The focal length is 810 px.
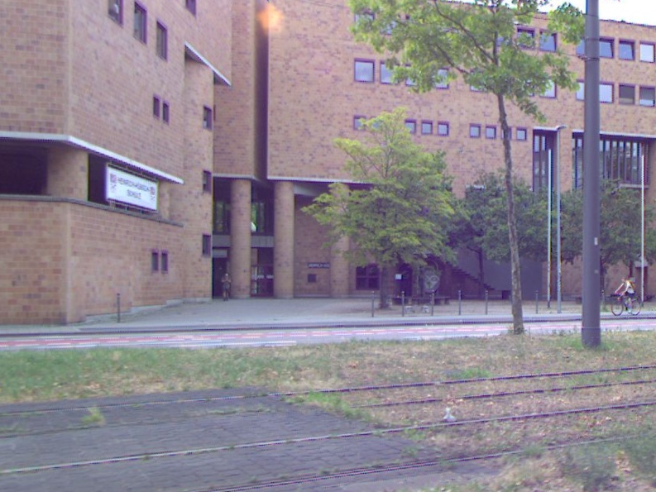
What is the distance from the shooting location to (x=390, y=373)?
12.0 metres

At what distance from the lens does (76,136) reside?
102 feet

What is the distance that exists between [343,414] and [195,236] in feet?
123

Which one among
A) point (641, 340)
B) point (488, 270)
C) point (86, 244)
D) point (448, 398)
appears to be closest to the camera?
point (448, 398)

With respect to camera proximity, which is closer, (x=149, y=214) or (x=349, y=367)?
(x=349, y=367)

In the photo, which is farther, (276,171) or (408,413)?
(276,171)

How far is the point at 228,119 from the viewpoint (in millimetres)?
55577

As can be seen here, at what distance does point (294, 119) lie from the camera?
2214 inches

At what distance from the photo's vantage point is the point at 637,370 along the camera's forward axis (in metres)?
11.7

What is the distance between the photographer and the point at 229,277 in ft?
183

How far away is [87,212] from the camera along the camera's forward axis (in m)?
31.8

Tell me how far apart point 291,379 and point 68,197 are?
2107 cm

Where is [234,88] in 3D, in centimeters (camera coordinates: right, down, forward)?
(-581, -991, 5570)

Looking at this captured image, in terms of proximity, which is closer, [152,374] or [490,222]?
[152,374]

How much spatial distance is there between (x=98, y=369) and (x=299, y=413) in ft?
15.4

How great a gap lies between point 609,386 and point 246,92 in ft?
157

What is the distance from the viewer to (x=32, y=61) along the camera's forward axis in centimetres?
2985

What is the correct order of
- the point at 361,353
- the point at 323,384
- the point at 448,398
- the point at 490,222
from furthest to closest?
the point at 490,222 > the point at 361,353 > the point at 323,384 > the point at 448,398

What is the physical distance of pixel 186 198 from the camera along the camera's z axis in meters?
44.6

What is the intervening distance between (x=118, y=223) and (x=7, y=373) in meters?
23.5

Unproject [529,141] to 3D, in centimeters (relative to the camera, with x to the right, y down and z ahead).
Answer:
(1482, -740, 5876)

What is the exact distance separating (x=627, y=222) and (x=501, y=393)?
39.0 metres

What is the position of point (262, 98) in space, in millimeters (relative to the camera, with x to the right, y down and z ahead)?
(-4320, -9968, 59814)
